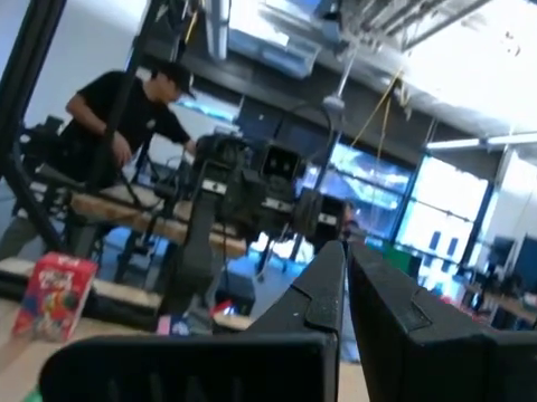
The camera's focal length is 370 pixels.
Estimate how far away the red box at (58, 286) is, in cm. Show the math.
Real span ~ 12.7 cm
Endpoints: (41, 338), (69, 257)
Span in the image = sqrt((69 - 41)**2 + (338 - 257)**2) = 86 px
Depth = focal length * real span / span in the image = 370 * 12.7 / 86 = 54.6 cm
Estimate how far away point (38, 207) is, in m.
0.632
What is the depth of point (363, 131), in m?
4.312
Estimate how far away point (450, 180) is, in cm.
447.3
